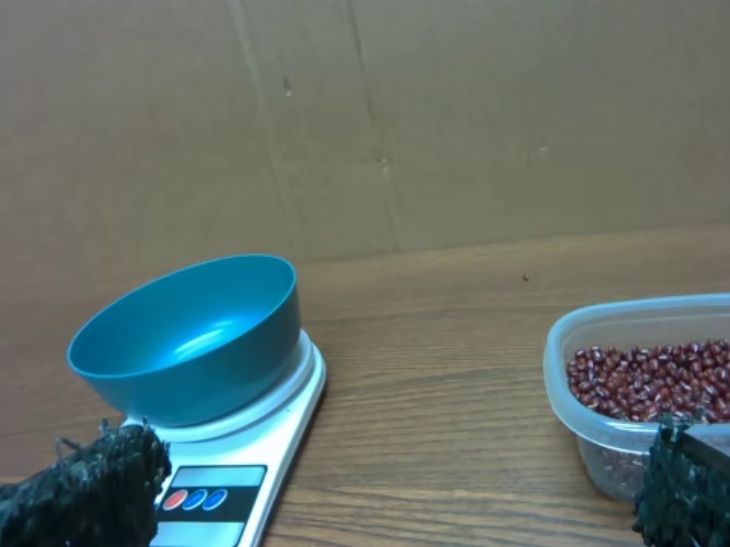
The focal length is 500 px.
In reach or out of reach: with a 0.28 meters straight-line reach from the fingertips, is the teal-blue bowl near (224, 325) within reach? (Y/N)

N

From the white scale near (234, 453), is the gripper toward the right or left edge of the image?

Right

If the gripper has to get away from the white scale near (234, 453), which way should it move vertically in the image, down or up?

Up

